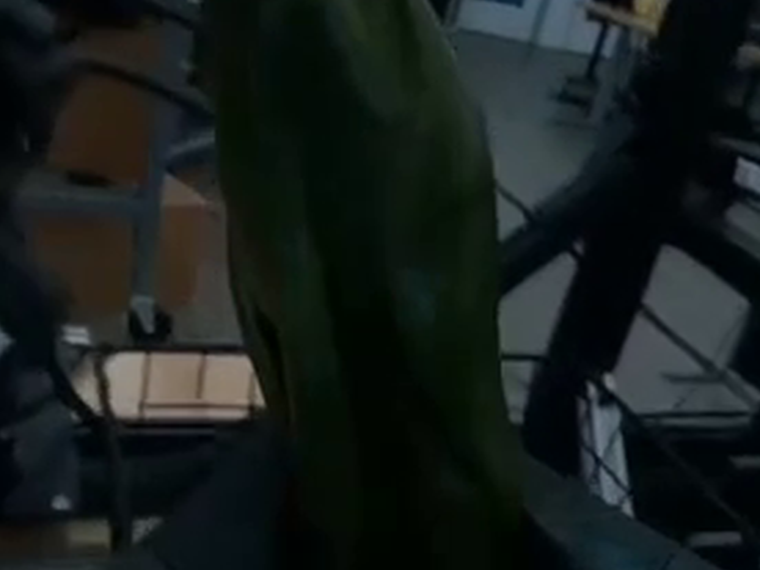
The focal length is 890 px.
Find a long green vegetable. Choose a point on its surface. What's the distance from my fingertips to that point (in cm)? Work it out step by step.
Where the fingertips would meet: at (391, 486), depth ≈ 11.0 cm
Long green vegetable: at (353, 161), depth ≈ 8.0 cm
Forward = object depth - fingertip depth = 8.0 - 11.0 = -3.0 cm
Right of the fingertips ≈ -0.6 cm
Down from the fingertips ≈ -3.4 cm
Straight-line distance = sqrt(forward^2 + right^2 + down^2) = sqrt((-3.0)^2 + (-0.6)^2 + (-3.4)^2) = 4.6 cm
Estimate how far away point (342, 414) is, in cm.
8.3
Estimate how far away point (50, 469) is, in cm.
49.9
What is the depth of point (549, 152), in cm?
462.2
